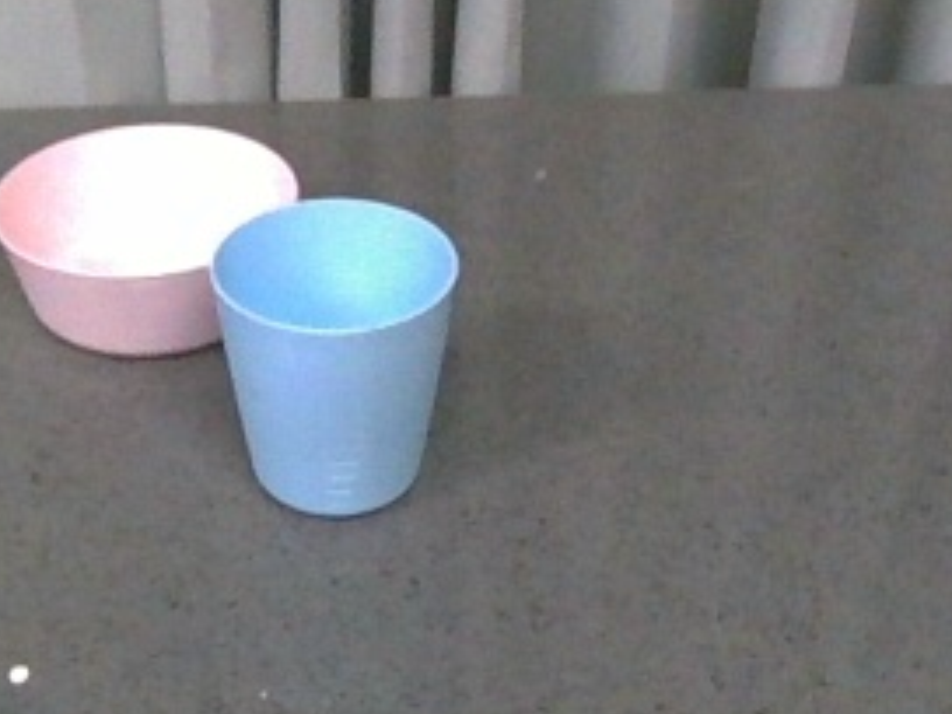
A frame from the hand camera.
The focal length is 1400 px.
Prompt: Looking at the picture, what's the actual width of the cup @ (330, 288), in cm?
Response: Roughly 6.3cm.

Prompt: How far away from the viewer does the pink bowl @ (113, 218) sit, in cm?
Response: Roughly 58.4cm.

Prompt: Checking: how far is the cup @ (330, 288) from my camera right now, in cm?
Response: Roughly 46.8cm.

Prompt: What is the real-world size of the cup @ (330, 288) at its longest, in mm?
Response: Roughly 103mm.

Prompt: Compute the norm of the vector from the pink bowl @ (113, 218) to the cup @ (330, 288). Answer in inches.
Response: Roughly 5.9in.

